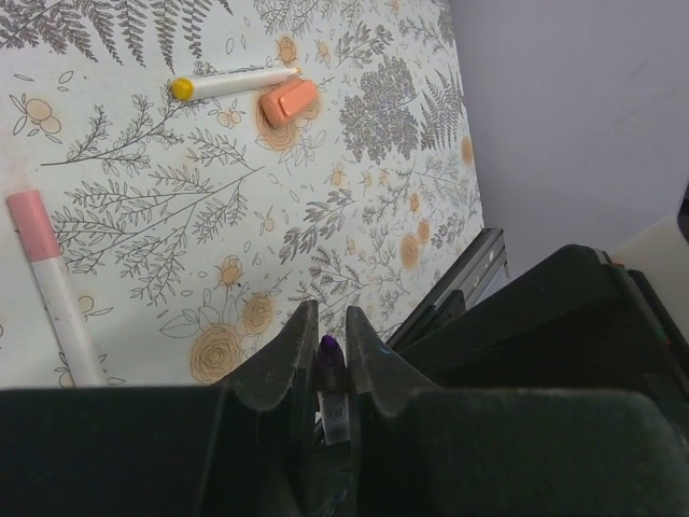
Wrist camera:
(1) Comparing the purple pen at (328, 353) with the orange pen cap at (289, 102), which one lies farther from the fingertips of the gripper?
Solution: orange pen cap
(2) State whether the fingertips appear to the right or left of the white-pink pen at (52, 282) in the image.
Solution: right
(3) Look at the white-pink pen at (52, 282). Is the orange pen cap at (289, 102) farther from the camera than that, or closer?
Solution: farther
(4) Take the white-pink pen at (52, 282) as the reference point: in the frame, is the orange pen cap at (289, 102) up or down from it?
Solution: up
